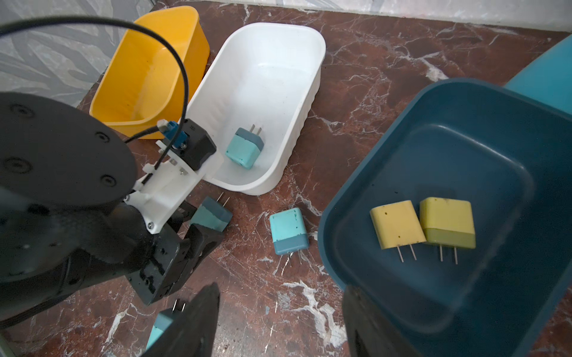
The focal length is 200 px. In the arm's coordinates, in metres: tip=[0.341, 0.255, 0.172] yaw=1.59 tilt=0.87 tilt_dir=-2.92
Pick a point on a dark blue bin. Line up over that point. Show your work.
Dark blue bin: pixel (475, 144)
Going straight down, the gripper lands at: (311, 278)
Error right in the image ≈ 0.208 m
Error up in the image ≈ 0.143 m
Image right, in the arm's axes = (cos(yaw), sin(yaw)) = (cos(1.59), sin(1.59)) = (-0.019, 1.000)
Image up, in the arm's axes = (-sin(yaw), cos(yaw)) = (-1.000, -0.019)
Move = error right * image right + error up * image up = 0.208 * (-0.019, 1.000) + 0.143 * (-1.000, -0.019) = (-0.147, 0.205) m
New position = tip + move = (0.341, 0.255) + (-0.147, 0.205) = (0.194, 0.460) m
Length of the move = sqrt((-0.147)^2 + 0.205^2) = 0.252 m
Lined up to begin with (within 0.02 m)? 0.252 >= 0.02, so no
